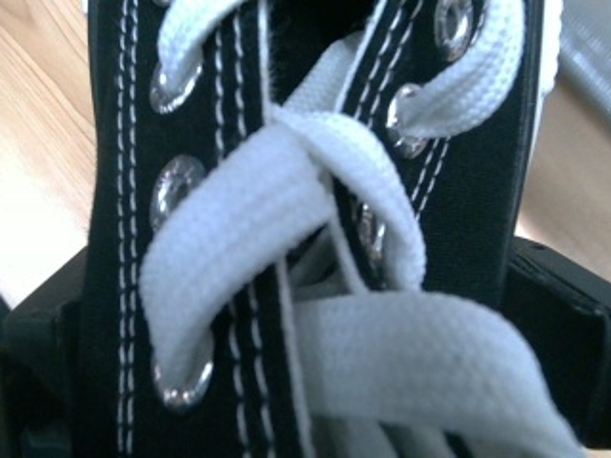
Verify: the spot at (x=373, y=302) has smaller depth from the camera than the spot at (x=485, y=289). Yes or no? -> yes
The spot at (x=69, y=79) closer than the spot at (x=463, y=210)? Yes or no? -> no
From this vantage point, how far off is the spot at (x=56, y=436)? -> 2.5 inches
